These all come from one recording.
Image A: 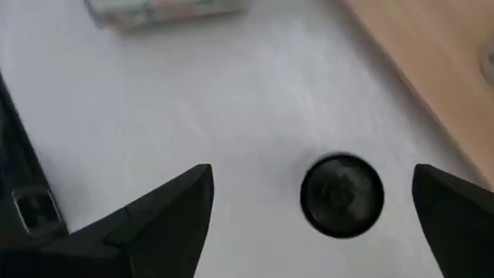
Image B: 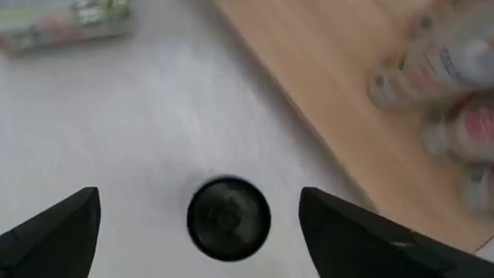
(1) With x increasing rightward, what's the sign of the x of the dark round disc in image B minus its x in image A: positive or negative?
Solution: Negative.
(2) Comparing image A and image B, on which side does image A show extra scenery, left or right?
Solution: Left.
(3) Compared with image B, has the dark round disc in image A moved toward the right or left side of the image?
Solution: Right.
